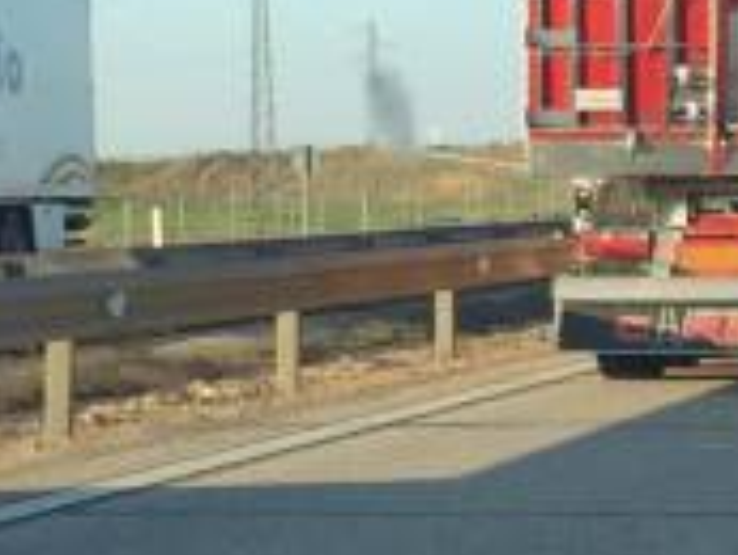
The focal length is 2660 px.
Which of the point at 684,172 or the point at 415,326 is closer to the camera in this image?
the point at 684,172

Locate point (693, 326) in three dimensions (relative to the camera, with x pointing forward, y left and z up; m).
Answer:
(15.88, -1.94, -0.29)

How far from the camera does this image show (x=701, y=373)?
58.0 feet

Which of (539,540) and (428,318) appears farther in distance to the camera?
(428,318)

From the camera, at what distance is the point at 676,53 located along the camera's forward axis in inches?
633

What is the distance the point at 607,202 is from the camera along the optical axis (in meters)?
16.5

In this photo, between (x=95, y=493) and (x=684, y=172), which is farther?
(x=684, y=172)

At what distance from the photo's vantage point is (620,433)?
44.7 feet

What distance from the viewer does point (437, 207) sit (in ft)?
258

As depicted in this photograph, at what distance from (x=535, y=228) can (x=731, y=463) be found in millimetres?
29136

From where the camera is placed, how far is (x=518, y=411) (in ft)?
49.1

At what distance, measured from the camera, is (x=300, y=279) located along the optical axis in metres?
16.8

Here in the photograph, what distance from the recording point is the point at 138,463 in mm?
12556

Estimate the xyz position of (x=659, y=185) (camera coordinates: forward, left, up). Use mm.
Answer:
(16407, -1794, 568)

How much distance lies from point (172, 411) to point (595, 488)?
5243mm

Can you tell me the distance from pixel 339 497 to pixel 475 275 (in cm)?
884

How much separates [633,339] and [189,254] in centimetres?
1733

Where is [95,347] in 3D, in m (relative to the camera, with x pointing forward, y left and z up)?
(20.57, 2.07, -0.54)

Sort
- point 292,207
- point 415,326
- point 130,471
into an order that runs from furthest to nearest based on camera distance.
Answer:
1. point 292,207
2. point 415,326
3. point 130,471

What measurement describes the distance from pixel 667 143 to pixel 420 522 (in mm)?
6289

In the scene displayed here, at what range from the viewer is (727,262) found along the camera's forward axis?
16.1m

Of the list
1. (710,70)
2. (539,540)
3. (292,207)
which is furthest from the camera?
(292,207)

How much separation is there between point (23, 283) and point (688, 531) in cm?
475
